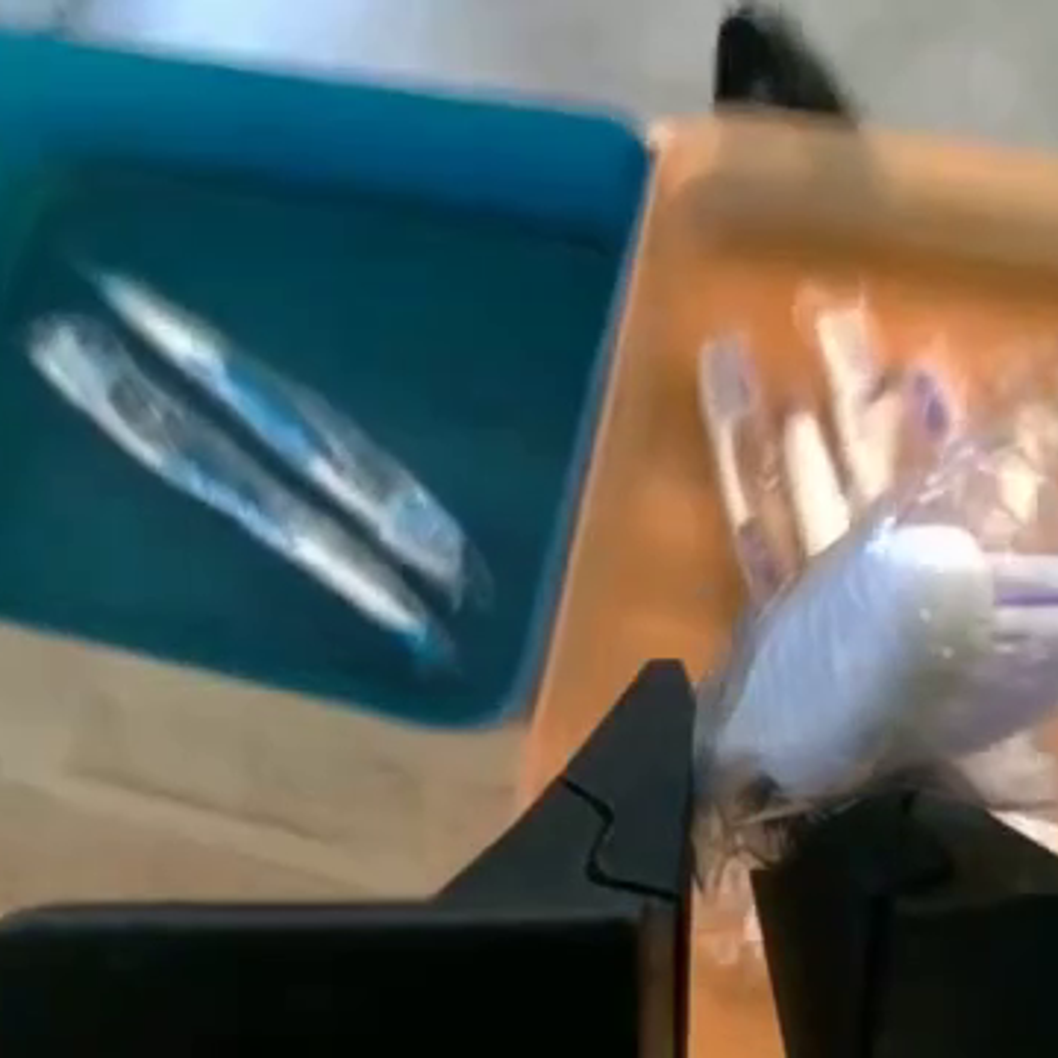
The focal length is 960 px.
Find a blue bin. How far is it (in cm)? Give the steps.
Pixel: (389, 230)
Edges: (91, 636), (224, 69)
Size in the image = √((224 - 91)² + (636 - 69)²) = 582 px
Actual size ≈ 19.0 cm
Distance = focal length × actual size / size in the image = 960 × 19.0 / 582 = 31.3 cm
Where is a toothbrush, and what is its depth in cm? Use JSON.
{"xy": [160, 430], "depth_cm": 32.1}
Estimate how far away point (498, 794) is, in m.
0.292
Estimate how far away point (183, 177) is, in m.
0.356
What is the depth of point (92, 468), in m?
0.330
